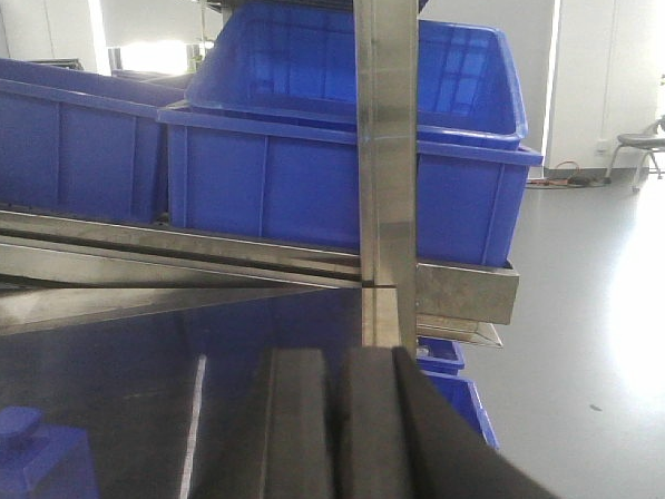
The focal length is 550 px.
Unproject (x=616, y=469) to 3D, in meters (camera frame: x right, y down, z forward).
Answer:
(0.708, 0.549, 1.392)

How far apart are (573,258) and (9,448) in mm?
3010

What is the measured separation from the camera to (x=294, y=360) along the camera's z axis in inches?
4.29

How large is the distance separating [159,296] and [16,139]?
1.029 ft

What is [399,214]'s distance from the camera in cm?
60.9

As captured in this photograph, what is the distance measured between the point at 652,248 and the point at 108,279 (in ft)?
10.052

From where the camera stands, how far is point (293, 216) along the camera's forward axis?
27.53 inches

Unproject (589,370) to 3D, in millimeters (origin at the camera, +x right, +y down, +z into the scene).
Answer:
(858, 403, 1852)

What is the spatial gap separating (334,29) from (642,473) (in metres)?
1.281

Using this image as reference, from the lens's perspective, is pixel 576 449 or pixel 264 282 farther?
pixel 576 449

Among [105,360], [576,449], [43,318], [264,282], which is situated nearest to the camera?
[105,360]

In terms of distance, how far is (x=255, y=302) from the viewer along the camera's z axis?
617mm

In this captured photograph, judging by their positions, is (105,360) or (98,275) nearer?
(105,360)

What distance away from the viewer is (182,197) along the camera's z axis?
0.702 metres

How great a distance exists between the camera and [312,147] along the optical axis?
670 millimetres

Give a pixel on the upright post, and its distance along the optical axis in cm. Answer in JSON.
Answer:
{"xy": [384, 154], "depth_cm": 59.2}

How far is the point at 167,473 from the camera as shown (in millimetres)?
353

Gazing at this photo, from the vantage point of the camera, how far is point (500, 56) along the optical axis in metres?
0.836
